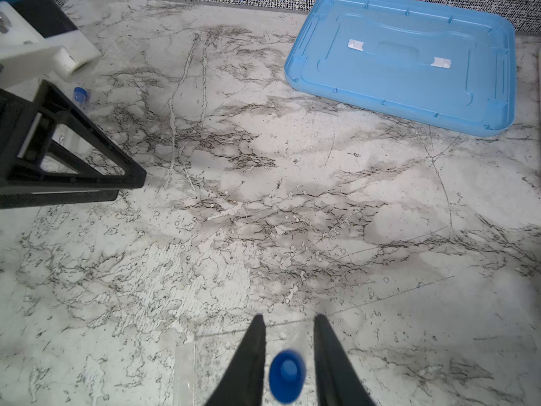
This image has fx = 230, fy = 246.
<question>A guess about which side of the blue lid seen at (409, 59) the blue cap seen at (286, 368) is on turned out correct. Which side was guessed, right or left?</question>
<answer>Left.</answer>
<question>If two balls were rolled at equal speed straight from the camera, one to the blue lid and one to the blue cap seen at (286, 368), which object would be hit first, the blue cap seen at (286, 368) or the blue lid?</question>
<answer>The blue cap.</answer>
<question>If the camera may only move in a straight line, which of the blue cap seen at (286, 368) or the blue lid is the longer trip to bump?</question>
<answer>The blue lid.</answer>
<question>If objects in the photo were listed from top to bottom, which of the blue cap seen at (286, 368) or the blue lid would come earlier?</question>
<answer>The blue lid.</answer>
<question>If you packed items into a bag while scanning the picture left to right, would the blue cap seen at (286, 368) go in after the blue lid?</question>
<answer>No.</answer>
